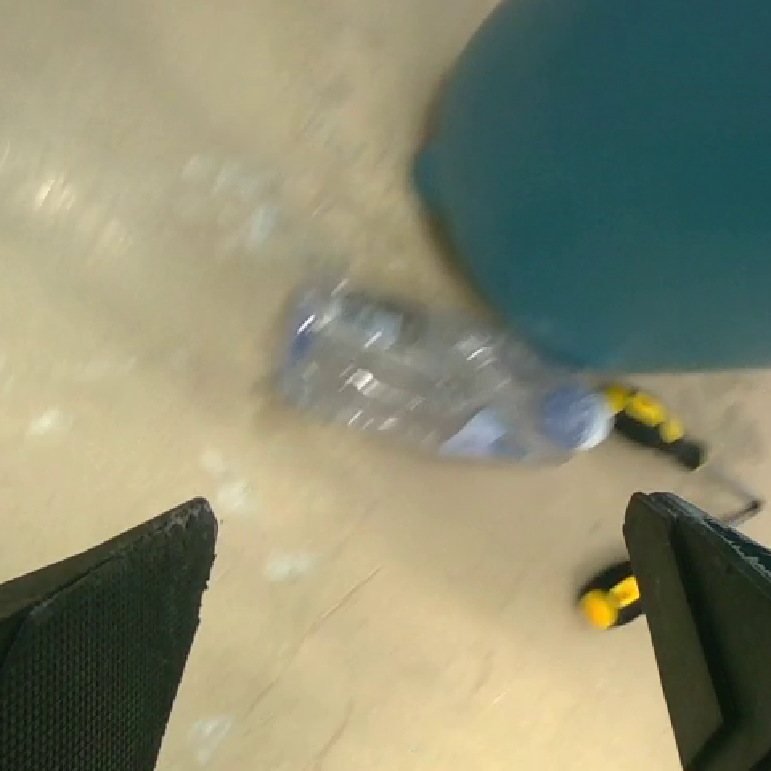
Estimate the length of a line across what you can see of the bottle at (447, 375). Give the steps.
Actual size ~ 6.4 cm
Edges: (424, 449), (467, 317)
Size in the image = sqrt((467 - 424)**2 + (449 - 317)**2) = 139 px
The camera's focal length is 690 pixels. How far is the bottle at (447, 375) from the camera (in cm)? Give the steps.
Depth = focal length * actual size / size in the image = 690 * 6.4 / 139 = 31.8 cm
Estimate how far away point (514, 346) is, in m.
0.332
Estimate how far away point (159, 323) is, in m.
0.266
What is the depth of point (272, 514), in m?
0.288
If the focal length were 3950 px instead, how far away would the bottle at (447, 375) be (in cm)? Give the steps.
Depth = focal length * actual size / size in the image = 3950 * 6.4 / 139 = 181.9 cm
